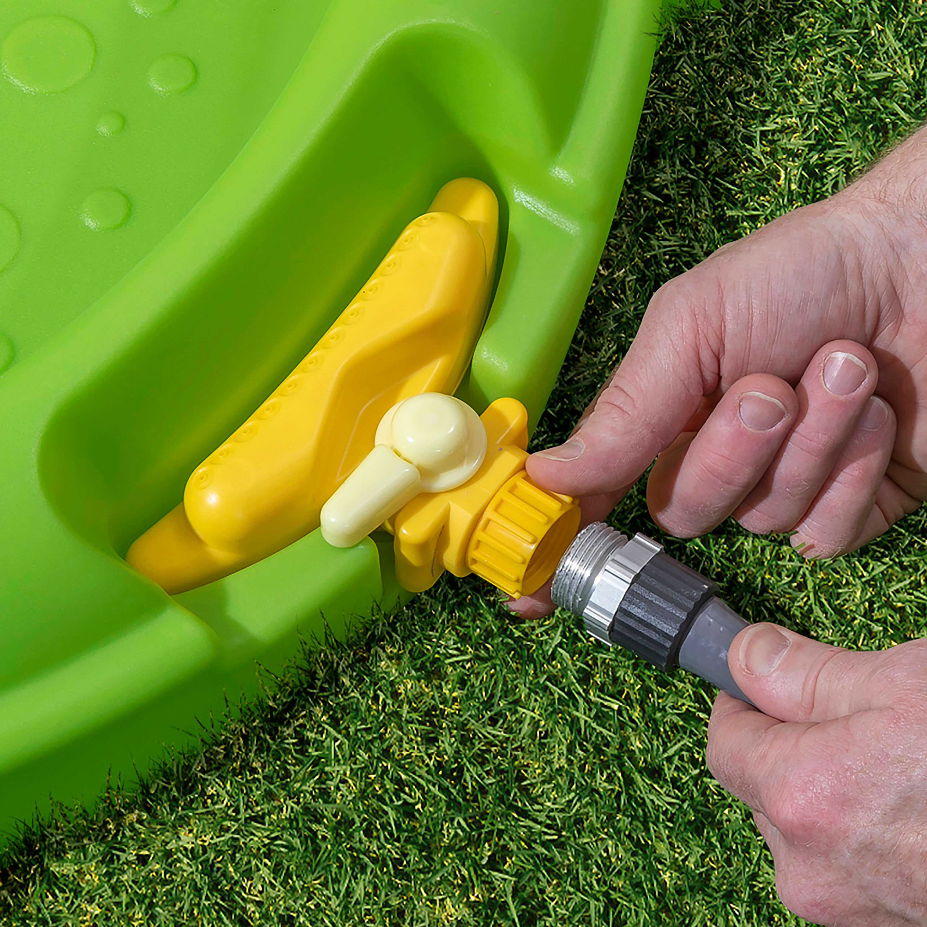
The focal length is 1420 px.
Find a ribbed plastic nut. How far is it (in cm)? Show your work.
Location: (522, 536)
Endpoints: (491, 582), (551, 492)
Size in pixels = sqrt((551 - 491)^2 + (582 - 492)^2) = 108 px
True size ≈ 3.4 cm
Depth = focal length * true size / size in pixels = 1420 * 3.4 / 108 = 44.7 cm
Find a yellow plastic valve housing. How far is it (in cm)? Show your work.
Location: (335, 398)
Endpoints: (169, 589), (497, 203)
Size in pixels = sqrt((497 - 169)^2 + (589 - 203)^2) = 507 px
True size ≈ 16.2 cm
Depth = focal length * true size / size in pixels = 1420 * 16.2 / 507 = 45.4 cm
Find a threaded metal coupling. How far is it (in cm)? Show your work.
Location: (600, 575)
Endpoints: (576, 614), (623, 535)
Size in pixels = sqrt((623 - 576)^2 + (614 - 535)^2) = 92 px
True size ≈ 2.9 cm
Depth = focal length * true size / size in pixels = 1420 * 2.9 / 92 = 44.8 cm
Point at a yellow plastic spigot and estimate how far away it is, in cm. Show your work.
Location: (455, 497)
Endpoints: (359, 467), (574, 536)
Size in pixels = sqrt((574 - 359)^2 + (536 - 467)^2) = 226 px
True size ≈ 7.0 cm
Depth = focal length * true size / size in pixels = 1420 * 7.0 / 226 = 44.0 cm
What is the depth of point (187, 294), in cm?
43.8
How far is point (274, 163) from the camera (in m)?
0.45
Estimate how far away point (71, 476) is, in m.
0.43
